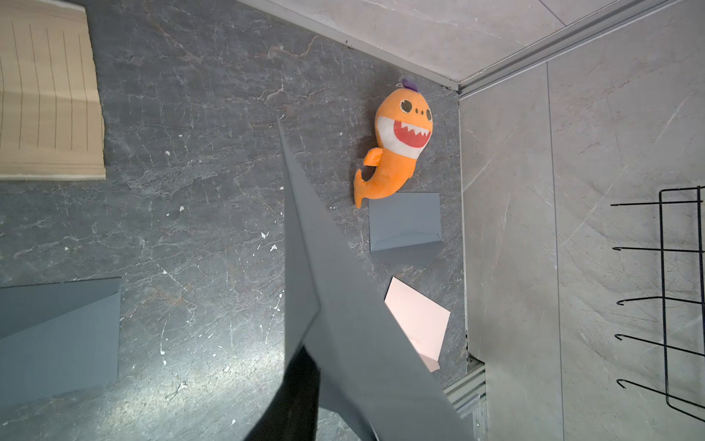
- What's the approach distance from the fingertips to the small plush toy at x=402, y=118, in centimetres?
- about 40 cm
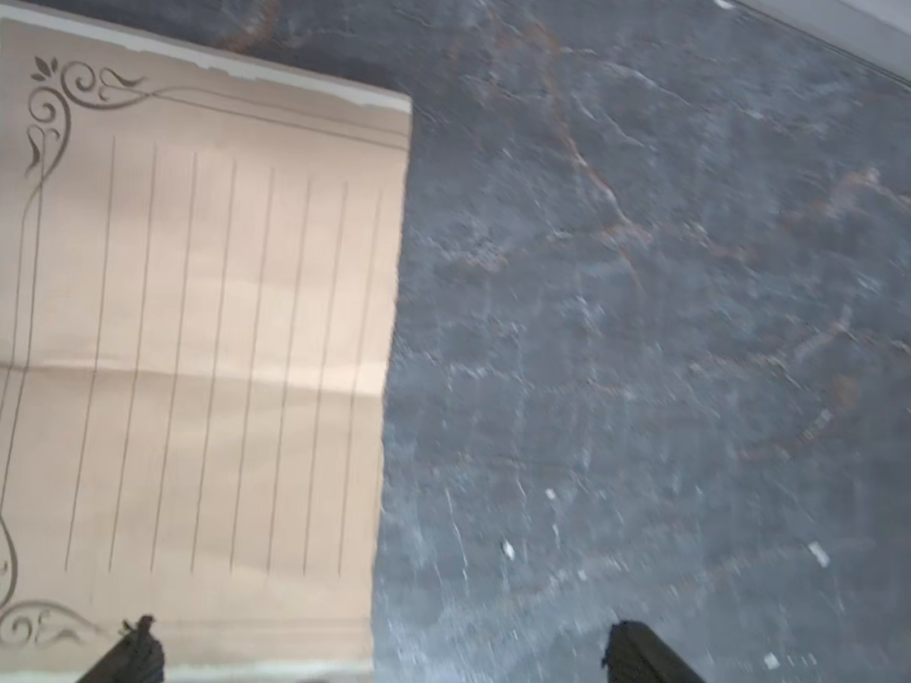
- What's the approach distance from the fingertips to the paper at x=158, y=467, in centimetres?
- about 8 cm
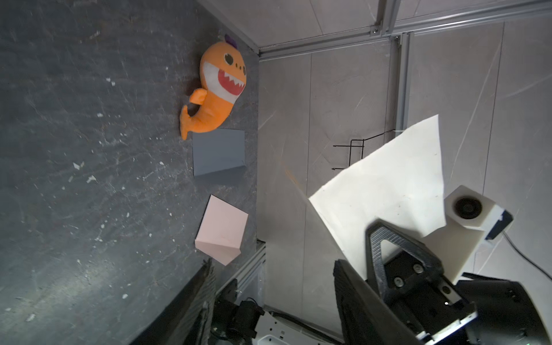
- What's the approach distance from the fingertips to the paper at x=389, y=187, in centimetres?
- about 6 cm
